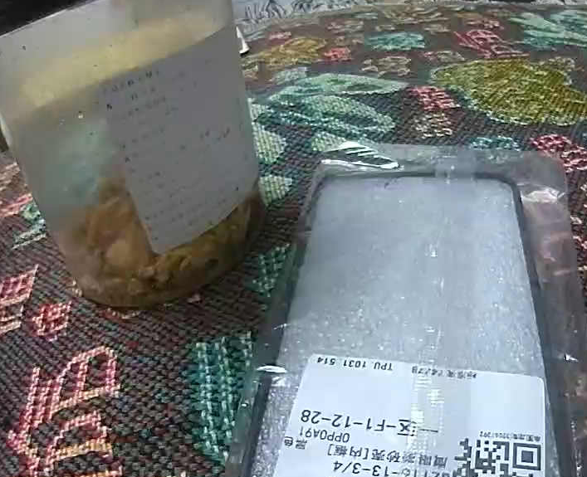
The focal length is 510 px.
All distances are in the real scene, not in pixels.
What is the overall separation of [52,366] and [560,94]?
0.952 ft

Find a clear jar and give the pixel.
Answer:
(119, 138)

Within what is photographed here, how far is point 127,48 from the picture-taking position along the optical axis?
12.8cm

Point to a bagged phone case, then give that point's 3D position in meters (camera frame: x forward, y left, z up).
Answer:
(418,403), at (0.120, -0.030, -0.041)

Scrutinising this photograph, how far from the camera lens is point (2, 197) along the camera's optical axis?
0.28 meters

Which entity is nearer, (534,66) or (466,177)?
(466,177)

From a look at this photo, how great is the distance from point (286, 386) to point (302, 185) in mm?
107

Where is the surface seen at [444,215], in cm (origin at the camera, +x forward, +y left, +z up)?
(17.3, -5.1, 0.9)

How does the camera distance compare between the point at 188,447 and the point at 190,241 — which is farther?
the point at 190,241

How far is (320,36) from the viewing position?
38.3cm

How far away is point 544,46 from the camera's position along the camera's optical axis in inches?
13.25

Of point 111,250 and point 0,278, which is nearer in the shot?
point 111,250

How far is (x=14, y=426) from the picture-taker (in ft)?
0.48

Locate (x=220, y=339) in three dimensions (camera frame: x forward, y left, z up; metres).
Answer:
(0.159, 0.023, -0.031)

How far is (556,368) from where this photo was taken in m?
0.12

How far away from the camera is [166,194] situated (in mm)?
157

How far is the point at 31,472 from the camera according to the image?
133mm

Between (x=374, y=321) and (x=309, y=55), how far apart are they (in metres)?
0.26

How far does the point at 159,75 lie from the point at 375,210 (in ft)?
0.29
